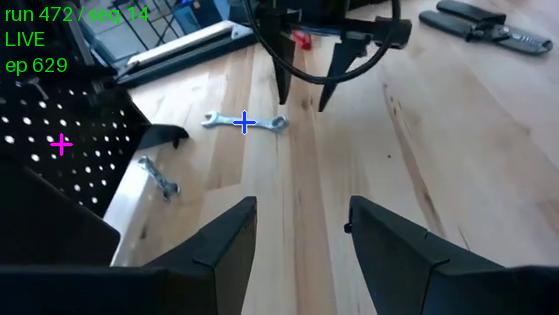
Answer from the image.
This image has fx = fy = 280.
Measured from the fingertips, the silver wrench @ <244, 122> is 28 centimetres away.
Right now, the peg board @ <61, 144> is 30 centimetres from the gripper tips.
